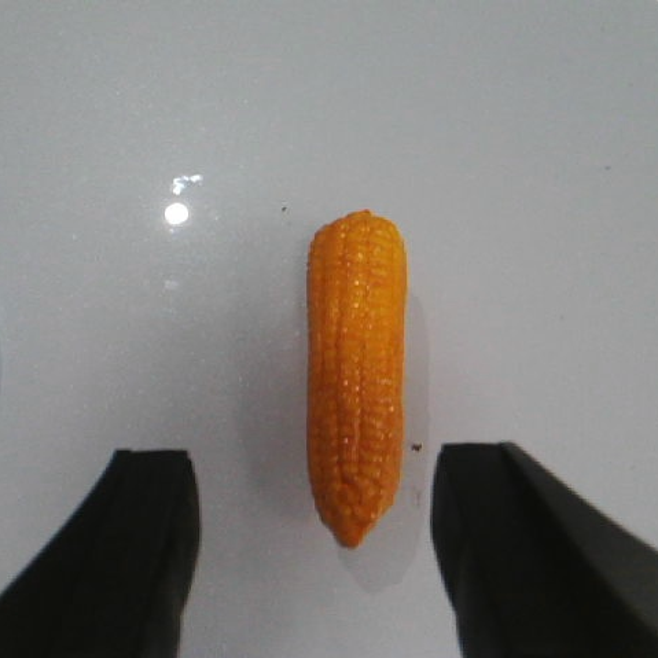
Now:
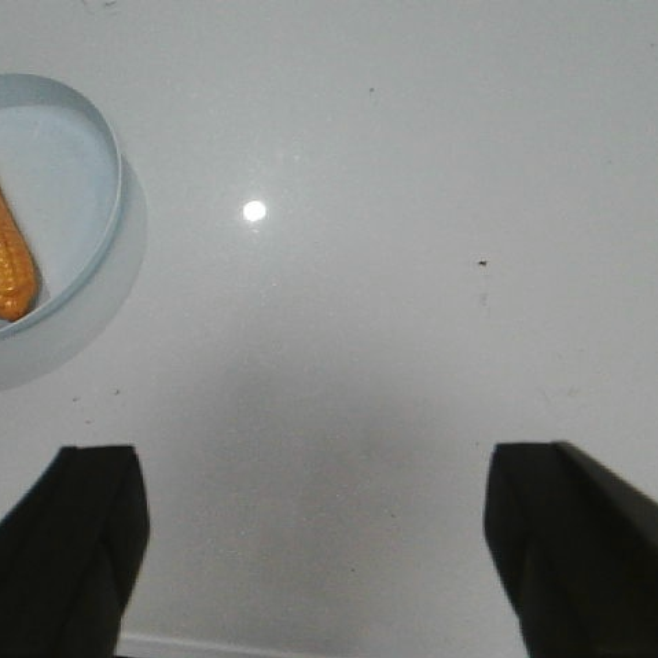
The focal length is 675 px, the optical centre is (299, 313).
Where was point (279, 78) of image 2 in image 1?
[172, 188]
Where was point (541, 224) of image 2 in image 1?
[481, 394]
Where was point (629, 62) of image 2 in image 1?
[580, 190]
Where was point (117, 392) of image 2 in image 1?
out of view
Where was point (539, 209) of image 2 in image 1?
[478, 374]
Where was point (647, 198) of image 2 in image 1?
[602, 365]
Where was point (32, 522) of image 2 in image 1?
on the gripper
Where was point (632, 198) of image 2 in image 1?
[585, 365]
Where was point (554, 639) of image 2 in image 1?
on the gripper
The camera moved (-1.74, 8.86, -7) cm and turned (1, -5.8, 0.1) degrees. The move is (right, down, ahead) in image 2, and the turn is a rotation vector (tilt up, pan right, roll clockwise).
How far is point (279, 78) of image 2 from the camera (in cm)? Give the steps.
In image 1: (172, 188)
Lens distortion: small
Corrected for the turn = (172, 188) rotated by (-1, 5.8, -0.1) degrees = (242, 202)
Disparity in y = 202 - 78 = 124 px
Pixels from centre = 202 - 313 = -111 px
Depth = (focal length * move down - pixels from centre * move ahead) / disparity = (675 * 8.86 - (-111) * (-7)) / 124 = (5980.5 - 777) / 124 = 5203.5 / 124 = 42.0 cm
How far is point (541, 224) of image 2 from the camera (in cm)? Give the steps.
In image 1: (481, 394)
Lens distortion: small
Corrected for the turn = (481, 394) rotated by (-1, 5.8, -0.1) degrees = (557, 409)
Disparity in y = 409 - 224 = 185 px
Pixels from centre = 409 - 313 = 96 px
Depth = (focal length * move down - pixels from centre * move ahead) / disparity = (675 * 8.86 - 96 * (-7)) / 185 = (5980.5 - (-672)) / 185 = 6652.5 / 185 = 36.0 cm
